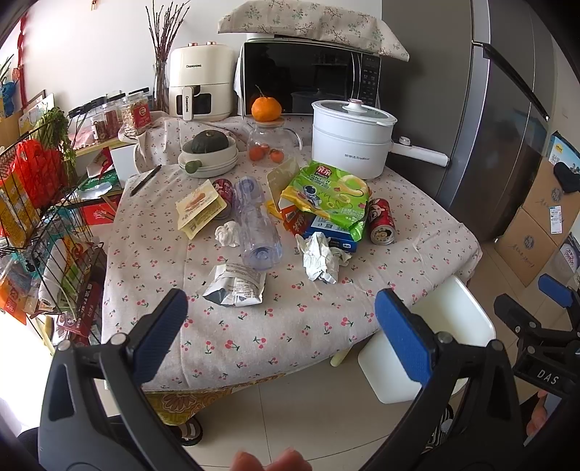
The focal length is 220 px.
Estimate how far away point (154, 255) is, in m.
0.34
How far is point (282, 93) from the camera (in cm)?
60.2
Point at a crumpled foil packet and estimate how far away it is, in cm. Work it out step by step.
Location: (236, 284)
Edge pixels: (211, 281), (264, 289)
Apparent size = √((264 - 211)² + (289 - 281)²) = 54 px
Physical size ≈ 7.4 cm
Depth = focal length × physical size / apparent size = 220 × 7.4 / 54 = 30.1 cm
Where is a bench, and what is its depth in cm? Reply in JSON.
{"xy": [290, 326], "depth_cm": 26.7}
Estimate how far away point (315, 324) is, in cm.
27.4
